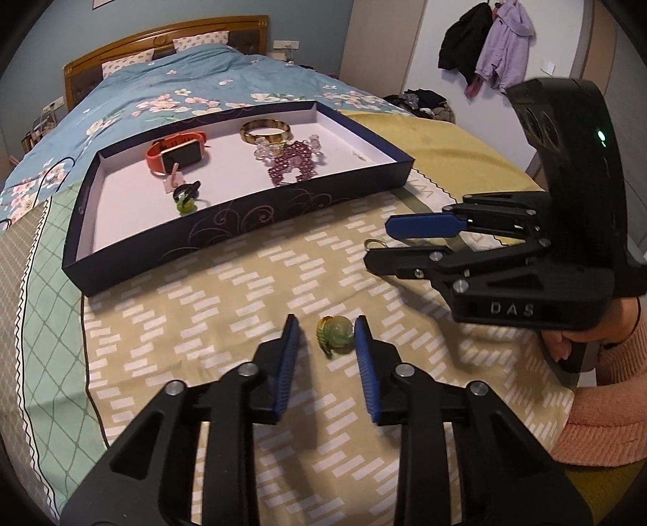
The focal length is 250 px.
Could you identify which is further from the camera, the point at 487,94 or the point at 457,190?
the point at 487,94

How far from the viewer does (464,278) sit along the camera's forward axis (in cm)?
9.7

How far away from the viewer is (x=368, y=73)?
1.843 metres

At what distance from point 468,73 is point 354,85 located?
1356mm

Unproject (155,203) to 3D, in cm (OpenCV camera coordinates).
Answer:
(-14.5, -4.9, 17.2)

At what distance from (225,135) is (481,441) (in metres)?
0.338

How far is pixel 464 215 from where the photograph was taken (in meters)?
0.153

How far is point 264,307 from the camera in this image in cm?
13.5

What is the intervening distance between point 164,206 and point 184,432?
177 mm

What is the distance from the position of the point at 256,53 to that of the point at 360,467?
2.428 meters

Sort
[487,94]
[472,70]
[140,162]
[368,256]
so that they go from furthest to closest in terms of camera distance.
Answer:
[487,94], [472,70], [140,162], [368,256]

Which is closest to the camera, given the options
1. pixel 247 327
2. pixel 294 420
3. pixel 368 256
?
pixel 294 420

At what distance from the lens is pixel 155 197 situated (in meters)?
0.176

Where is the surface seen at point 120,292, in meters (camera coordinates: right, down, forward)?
(-0.133, 0.021, 0.119)

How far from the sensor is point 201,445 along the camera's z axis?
7.9 cm

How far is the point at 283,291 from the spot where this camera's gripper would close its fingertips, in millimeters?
33

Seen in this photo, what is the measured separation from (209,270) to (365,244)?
108mm

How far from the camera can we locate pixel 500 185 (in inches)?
12.08

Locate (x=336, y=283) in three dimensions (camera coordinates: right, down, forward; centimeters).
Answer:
(0.6, 1.4, 15.3)

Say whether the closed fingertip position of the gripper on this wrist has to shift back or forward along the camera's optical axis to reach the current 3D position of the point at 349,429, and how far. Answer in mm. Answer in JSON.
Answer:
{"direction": "back", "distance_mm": 31}

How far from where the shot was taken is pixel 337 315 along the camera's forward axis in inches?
5.47

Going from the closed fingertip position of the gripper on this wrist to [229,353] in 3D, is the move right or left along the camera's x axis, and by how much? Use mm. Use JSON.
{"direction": "left", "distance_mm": 49}

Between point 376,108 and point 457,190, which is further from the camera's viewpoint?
point 376,108

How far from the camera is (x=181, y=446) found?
0.046m

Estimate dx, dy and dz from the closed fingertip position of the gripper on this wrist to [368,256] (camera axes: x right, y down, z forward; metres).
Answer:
(0.027, -0.037, 0.026)

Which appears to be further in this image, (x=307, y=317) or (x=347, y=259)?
(x=347, y=259)

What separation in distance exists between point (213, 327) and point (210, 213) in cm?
6.6
